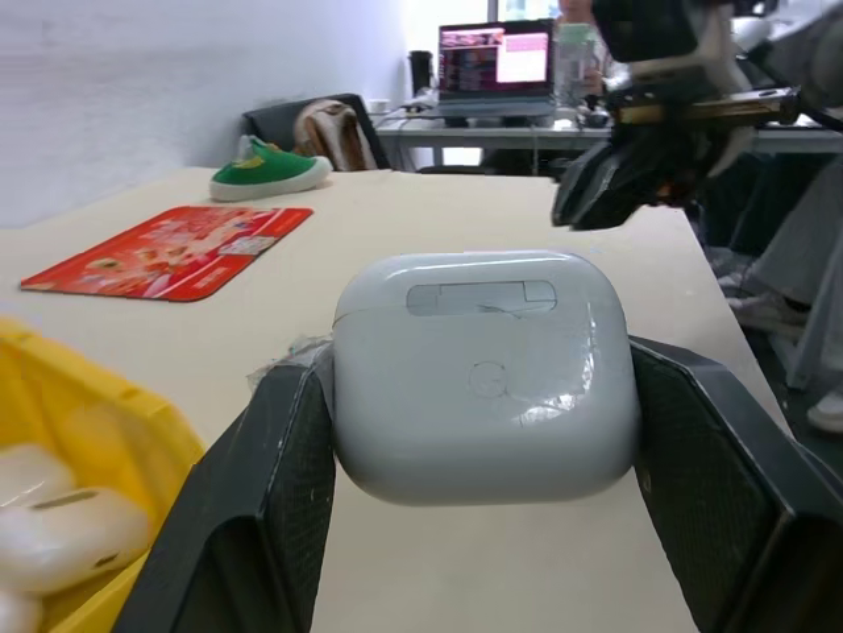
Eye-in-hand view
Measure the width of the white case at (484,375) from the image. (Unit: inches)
2.0 inches.
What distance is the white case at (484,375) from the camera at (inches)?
3.4 inches.
